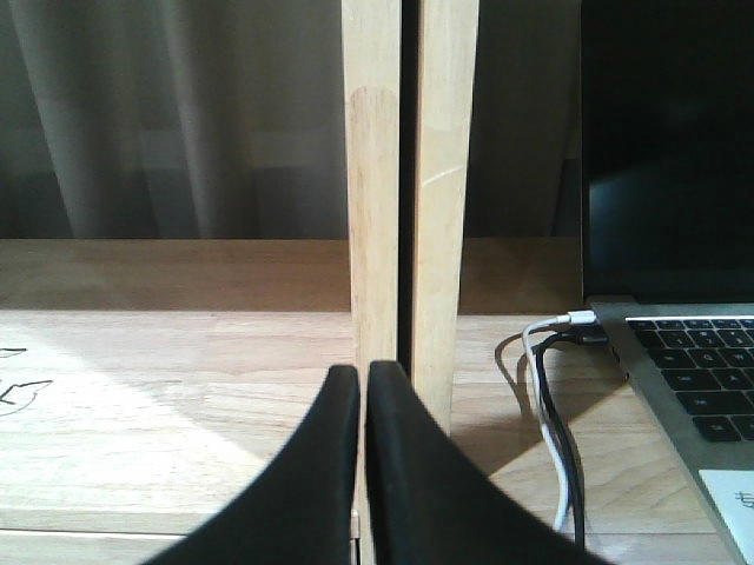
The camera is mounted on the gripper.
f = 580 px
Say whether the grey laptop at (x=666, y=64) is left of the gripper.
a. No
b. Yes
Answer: a
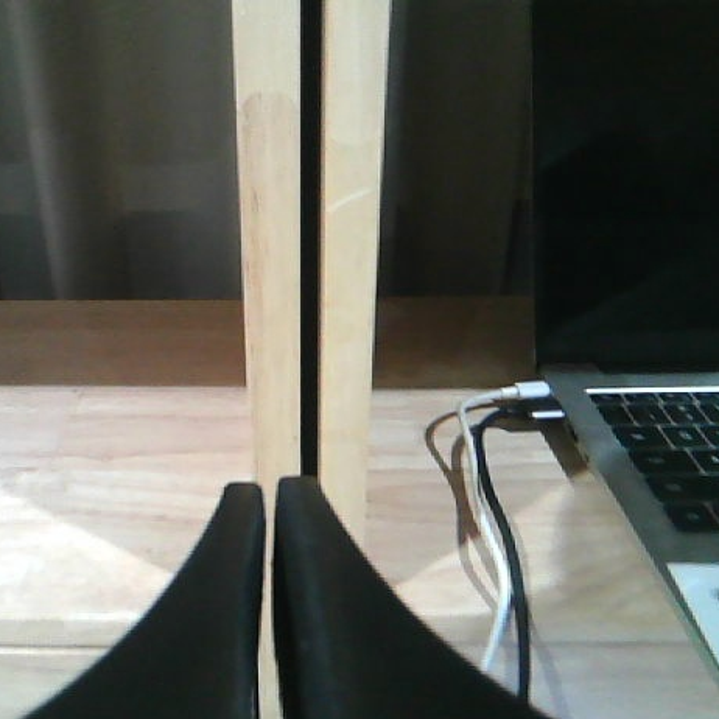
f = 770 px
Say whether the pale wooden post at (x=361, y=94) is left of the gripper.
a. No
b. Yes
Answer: a
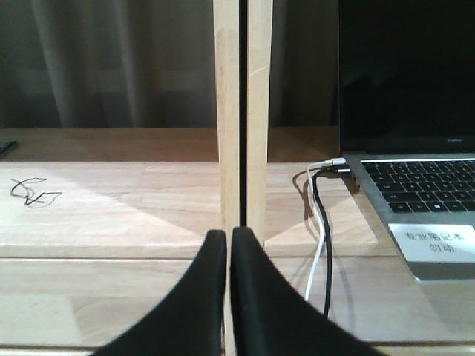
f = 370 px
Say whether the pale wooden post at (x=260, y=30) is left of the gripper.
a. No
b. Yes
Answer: a
